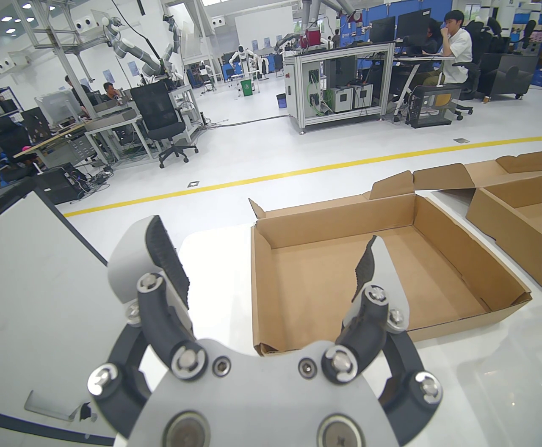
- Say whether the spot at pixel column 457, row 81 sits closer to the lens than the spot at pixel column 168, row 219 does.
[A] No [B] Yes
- [A] No
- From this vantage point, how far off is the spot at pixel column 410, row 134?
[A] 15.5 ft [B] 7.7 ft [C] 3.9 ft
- [B] 7.7 ft
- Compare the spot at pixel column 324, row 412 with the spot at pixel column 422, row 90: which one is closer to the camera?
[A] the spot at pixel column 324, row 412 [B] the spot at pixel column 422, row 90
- [A] the spot at pixel column 324, row 412
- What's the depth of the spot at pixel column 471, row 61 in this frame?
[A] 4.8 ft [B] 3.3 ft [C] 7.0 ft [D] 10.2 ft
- [C] 7.0 ft
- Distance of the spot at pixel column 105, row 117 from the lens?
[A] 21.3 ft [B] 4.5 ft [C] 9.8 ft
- [C] 9.8 ft
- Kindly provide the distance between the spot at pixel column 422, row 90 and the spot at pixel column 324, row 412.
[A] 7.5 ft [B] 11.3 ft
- [B] 11.3 ft
